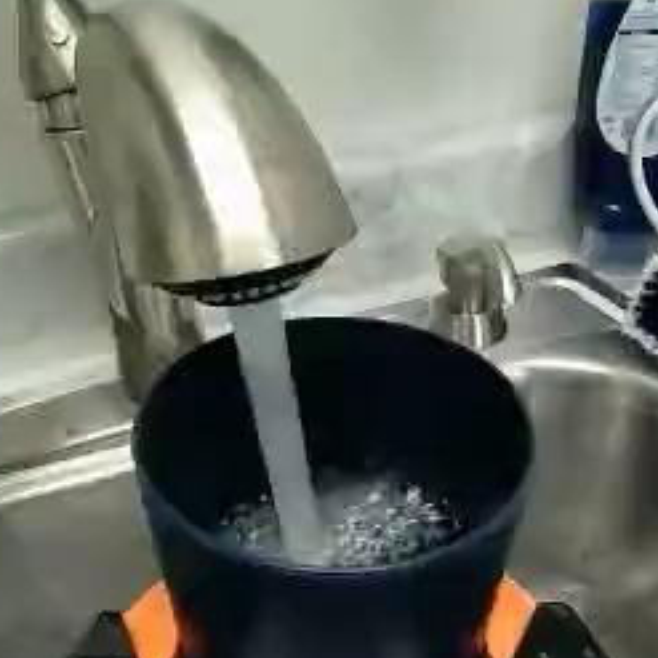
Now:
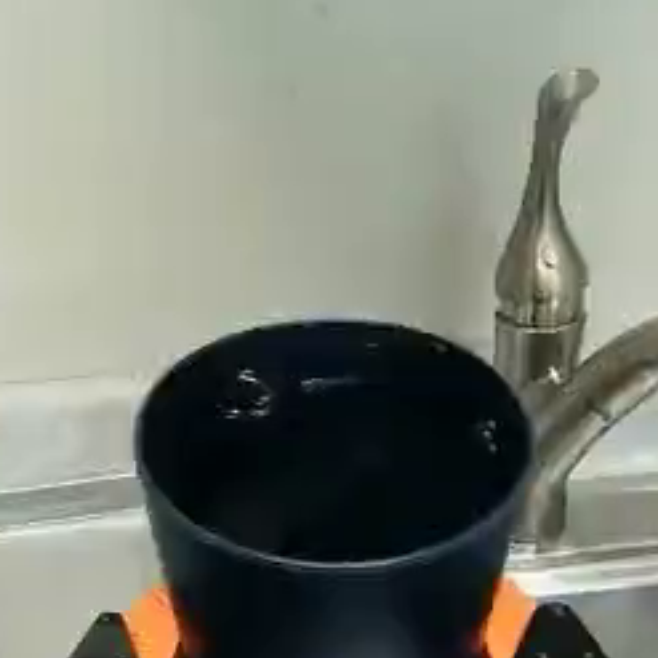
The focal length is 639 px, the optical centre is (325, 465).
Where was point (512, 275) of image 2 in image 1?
[29, 66]
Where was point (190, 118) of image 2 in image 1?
out of view
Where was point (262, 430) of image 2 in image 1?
moved
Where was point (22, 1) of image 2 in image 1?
out of view
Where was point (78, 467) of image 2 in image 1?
out of view
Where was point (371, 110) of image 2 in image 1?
out of view
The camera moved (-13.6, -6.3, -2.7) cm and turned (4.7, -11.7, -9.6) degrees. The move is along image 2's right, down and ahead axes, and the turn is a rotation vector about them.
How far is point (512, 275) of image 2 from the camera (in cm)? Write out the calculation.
In image 1: (29, 66)
Lens distortion: small
Corrected for the turn = (29, 66) rotated by (-4.7, 11.7, 9.6) degrees = (242, 127)
Parallax in x = 242 − 512 = -270 px
Pixels from centre = 242 − 325 = -83 px
Depth = (focal length × move right − pixels from centre × move ahead) ÷ parallax = (639 × (-13.6) − (-83) × (-2.7)) ÷ (-270) = (-8690.4 − 224.1) ÷ (-270) = -8914.5 ÷ (-270) = 33.0 cm
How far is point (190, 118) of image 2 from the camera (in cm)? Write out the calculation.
In image 1: out of view, so can't triangulate
Depth by eye ≈ 37.2 cm
